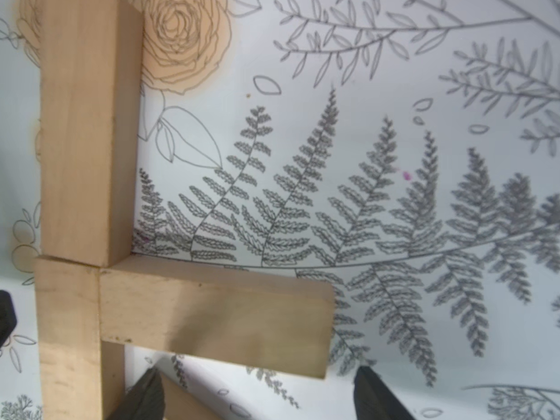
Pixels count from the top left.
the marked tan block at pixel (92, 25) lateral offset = 4.7 centimeters left
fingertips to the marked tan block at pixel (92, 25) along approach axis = 3.6 centimeters
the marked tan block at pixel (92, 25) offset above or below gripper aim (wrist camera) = 9.3 centimeters up
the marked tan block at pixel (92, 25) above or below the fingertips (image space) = above
